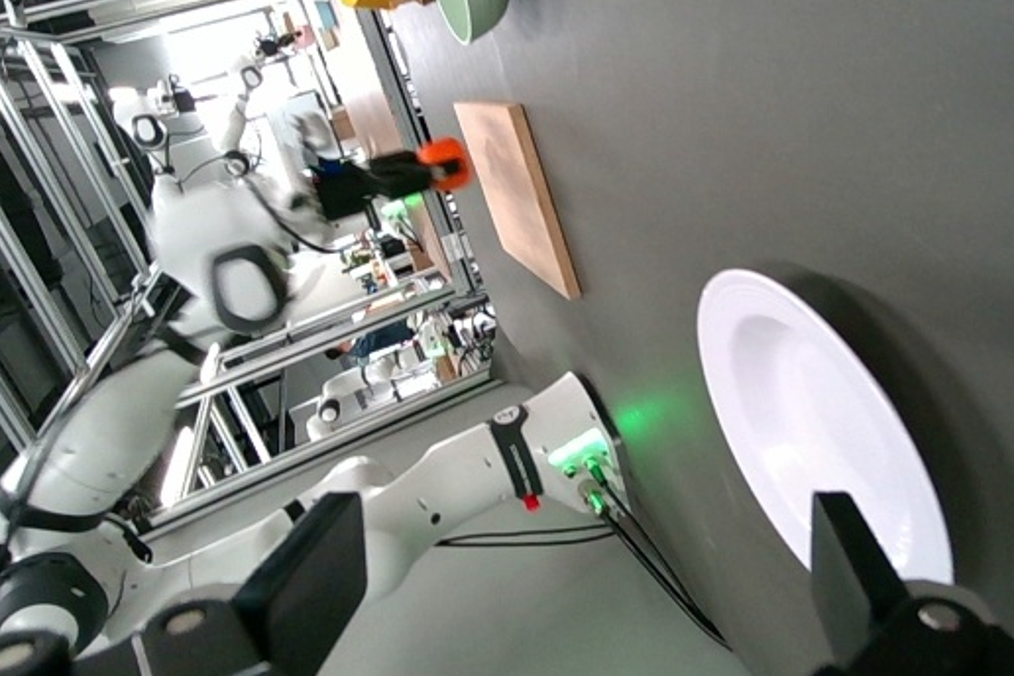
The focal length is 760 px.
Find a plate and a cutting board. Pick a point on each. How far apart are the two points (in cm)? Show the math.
Plate: pixel (806, 417), depth: about 47.3 cm
Cutting board: pixel (502, 152), depth: about 94.8 cm
Offset across the image: about 34.8 cm
Depth offset = 94.8 - 47.3 = 47.5 cm
Distance = sqrt(offset across the image^2 + depth offset^2) = sqrt(34.8^2 + 47.5^2) = 58.9 cm
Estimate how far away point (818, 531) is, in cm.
14.2
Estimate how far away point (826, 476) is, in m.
0.47
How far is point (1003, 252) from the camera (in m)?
0.29
